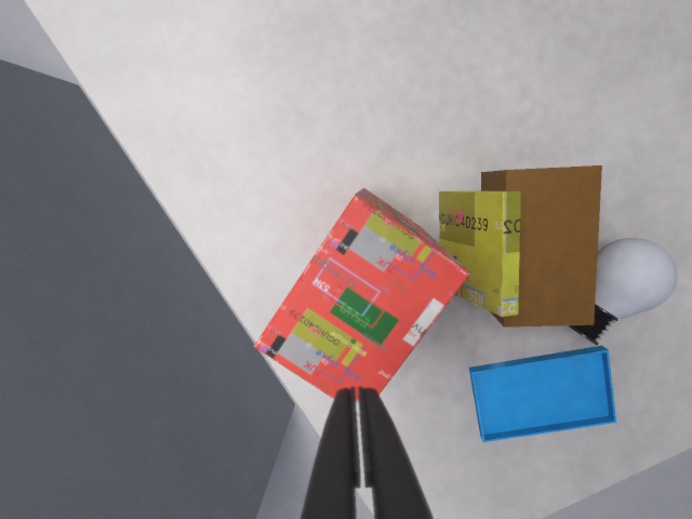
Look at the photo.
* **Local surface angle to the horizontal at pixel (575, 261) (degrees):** 0 deg
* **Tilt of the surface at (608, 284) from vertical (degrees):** 32 deg
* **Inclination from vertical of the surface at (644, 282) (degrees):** 78 deg
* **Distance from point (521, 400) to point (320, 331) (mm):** 281 millimetres
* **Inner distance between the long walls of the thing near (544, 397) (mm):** 64 millimetres
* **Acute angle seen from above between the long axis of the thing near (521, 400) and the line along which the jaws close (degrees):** 11 deg
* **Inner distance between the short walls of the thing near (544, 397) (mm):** 112 millimetres
